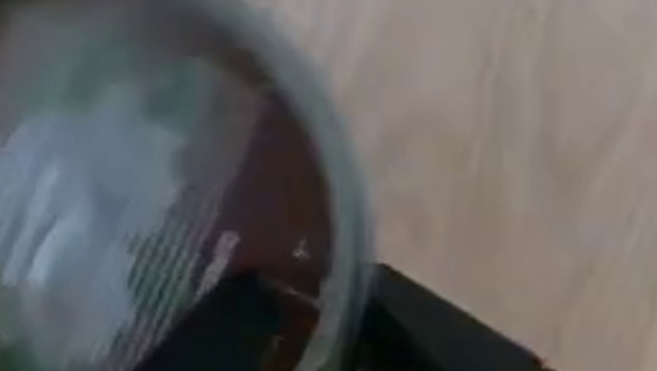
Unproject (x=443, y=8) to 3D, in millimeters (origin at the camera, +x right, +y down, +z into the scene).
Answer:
(24, -38, 182)

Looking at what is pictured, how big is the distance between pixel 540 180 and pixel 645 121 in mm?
26

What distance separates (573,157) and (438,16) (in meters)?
0.042

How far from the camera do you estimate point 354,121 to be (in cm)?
18.2

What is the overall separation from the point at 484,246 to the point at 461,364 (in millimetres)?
112

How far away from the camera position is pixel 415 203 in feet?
0.607

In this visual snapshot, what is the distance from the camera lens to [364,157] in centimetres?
18.3

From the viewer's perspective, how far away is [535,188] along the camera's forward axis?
18.7cm

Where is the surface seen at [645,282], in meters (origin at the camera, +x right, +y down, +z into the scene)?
(0.068, 0.021, 0.191)

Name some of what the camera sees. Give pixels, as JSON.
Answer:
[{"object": "round glass jar", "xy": [39, 193]}]

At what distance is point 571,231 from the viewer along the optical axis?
0.619ft

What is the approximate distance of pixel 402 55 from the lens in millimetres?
182

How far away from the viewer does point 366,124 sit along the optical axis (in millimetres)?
183

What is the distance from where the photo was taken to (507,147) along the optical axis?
0.186 metres

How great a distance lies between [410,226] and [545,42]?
4.9cm
